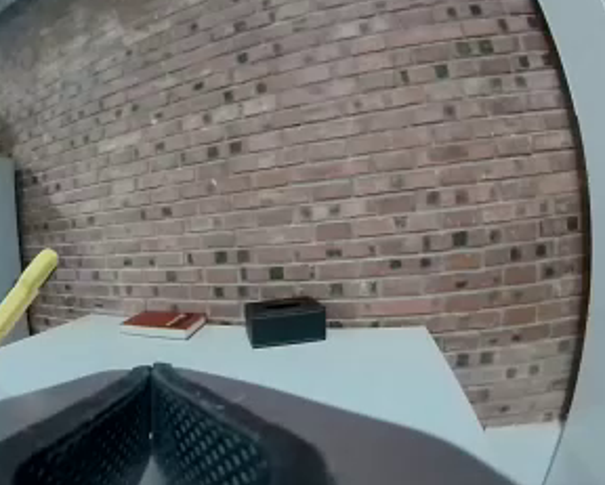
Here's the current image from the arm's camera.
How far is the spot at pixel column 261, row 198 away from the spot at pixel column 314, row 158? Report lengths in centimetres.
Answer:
19.6 centimetres
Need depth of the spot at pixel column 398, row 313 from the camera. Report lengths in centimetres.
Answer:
98.3 centimetres
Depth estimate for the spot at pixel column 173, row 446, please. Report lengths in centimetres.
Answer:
8.9 centimetres
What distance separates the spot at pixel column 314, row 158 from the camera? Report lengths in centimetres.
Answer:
95.4 centimetres
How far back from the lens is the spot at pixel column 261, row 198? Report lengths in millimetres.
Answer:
978 millimetres
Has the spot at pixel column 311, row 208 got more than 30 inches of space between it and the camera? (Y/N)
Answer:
Y
